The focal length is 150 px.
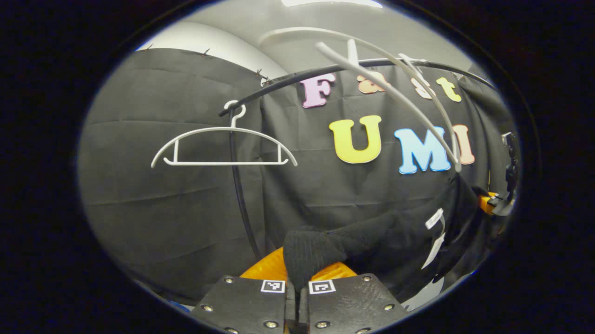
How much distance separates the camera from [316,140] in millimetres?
906

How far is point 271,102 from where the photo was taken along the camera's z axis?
3.565 feet

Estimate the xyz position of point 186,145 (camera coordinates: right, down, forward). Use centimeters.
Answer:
(-56.2, -14.1, 60.2)

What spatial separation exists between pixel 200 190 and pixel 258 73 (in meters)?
1.293

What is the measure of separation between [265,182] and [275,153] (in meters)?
0.234

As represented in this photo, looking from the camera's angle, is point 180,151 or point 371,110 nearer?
point 180,151

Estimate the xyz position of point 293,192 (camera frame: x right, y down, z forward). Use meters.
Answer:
(-0.017, 0.165, 0.922)

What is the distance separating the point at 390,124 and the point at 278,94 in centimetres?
88.5

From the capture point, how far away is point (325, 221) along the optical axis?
822 mm

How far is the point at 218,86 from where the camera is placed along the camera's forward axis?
0.770m

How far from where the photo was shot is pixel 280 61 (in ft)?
5.586

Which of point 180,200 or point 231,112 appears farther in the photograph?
point 180,200

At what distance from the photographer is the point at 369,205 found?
0.727 metres

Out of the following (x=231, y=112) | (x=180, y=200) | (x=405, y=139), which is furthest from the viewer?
(x=405, y=139)

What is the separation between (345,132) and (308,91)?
483 mm

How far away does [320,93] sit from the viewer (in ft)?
3.074

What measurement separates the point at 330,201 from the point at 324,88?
87.6cm

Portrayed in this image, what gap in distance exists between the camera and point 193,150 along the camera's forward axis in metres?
0.635

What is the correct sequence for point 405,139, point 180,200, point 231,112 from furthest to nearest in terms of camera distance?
point 405,139, point 180,200, point 231,112

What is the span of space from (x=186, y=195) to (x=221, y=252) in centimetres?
42.8

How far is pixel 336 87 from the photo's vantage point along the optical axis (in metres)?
0.879

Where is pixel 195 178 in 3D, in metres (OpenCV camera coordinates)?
(-0.529, 0.055, 0.647)

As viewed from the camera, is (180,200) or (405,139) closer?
(180,200)
